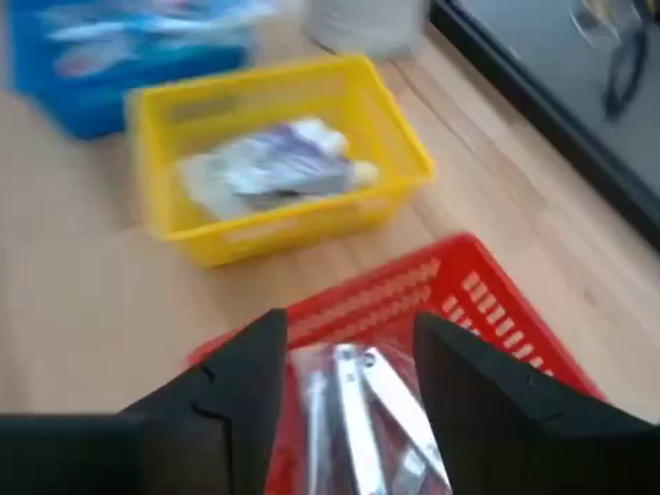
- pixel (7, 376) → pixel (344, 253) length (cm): 19.8
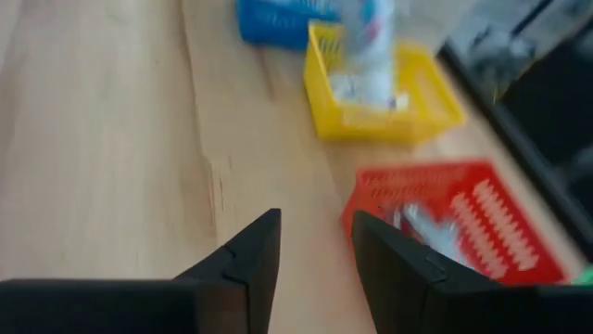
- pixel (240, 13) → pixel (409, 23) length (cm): 23.0
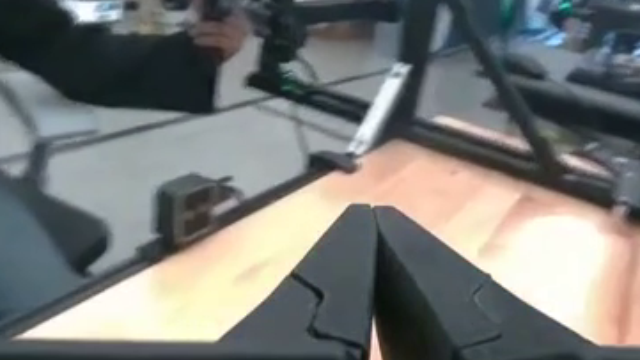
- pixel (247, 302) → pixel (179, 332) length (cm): 5.8
